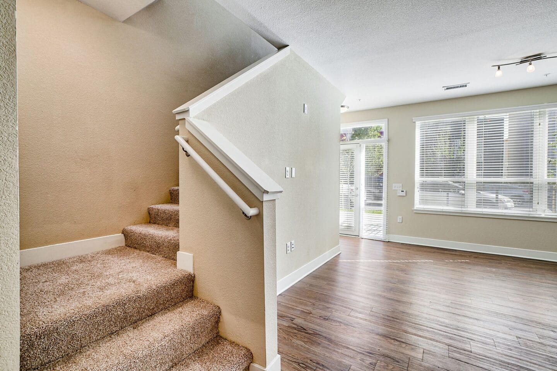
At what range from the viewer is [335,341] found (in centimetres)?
194

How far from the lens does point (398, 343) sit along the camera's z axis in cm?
192

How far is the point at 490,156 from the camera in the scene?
4270mm

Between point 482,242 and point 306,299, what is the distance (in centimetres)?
359

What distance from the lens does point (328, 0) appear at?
2057 millimetres

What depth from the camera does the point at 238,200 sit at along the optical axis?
1441mm

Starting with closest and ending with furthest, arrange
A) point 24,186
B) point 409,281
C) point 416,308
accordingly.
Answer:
point 24,186, point 416,308, point 409,281

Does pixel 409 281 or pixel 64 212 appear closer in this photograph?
pixel 64 212

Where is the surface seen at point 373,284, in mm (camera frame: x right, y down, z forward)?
(1101, 1150, 2988)

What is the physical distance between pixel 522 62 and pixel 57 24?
15.5ft

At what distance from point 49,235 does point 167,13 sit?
2.34 m

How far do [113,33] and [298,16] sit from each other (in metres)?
1.61

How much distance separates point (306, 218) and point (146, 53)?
2444 mm

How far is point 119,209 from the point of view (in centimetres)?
231

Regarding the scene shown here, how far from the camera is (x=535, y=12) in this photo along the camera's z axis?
2172 millimetres

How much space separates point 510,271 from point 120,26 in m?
5.28

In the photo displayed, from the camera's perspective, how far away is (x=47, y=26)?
188 cm

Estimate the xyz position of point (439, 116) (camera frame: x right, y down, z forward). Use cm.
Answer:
(290, -124, 462)

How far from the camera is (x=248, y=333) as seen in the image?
1512 millimetres

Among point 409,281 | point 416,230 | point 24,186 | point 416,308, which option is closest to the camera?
point 24,186

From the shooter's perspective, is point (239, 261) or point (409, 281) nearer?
point (239, 261)

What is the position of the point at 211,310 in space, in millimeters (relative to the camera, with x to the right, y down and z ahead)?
(-406, 764, 1568)
